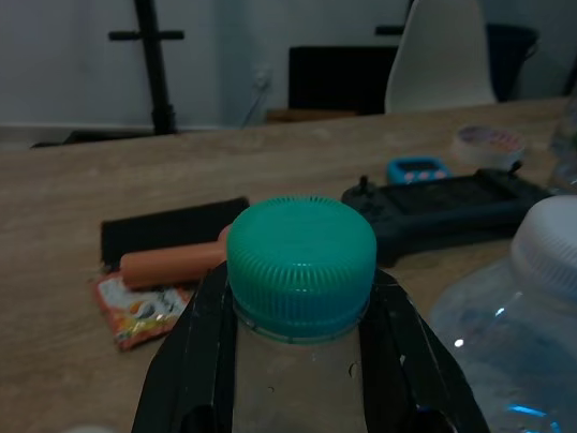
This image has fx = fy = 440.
point (164, 221) depth beyond point (533, 297) (centimetres) = 31.3
the cap at pixel (299, 260) depth (centimetres) = 7.3
point (91, 311) distance from lens (centimetres) = 35.0
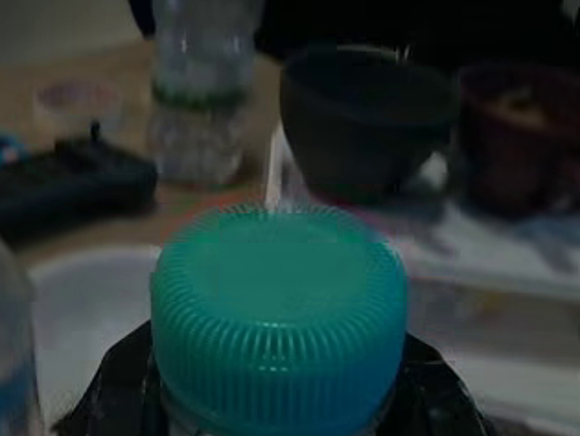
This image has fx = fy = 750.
point (50, 173) depth beyond point (313, 89) (centimetres) = 10.5
the teal cap at pixel (278, 319) depth (centimetres) = 7.3
point (151, 341) distance from lens (centimetres) = 9.0
